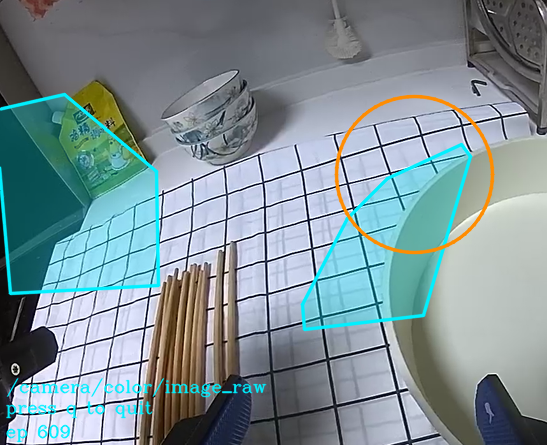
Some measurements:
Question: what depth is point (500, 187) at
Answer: Maybe 0.291 meters.

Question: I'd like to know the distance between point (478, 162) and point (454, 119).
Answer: Just about 0.146 meters.

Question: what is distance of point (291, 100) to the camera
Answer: I'd estimate 0.598 meters.

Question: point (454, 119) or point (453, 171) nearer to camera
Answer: Point (453, 171) is nearer.

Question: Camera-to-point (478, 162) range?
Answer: Roughly 0.275 meters from the viewpoint.

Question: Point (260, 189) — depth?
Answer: Maybe 0.460 meters.

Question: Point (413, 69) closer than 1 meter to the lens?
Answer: Yes

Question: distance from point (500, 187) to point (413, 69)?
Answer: It comes to 0.338 meters.

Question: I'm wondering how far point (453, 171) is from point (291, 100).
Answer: Best guess: 0.376 meters.

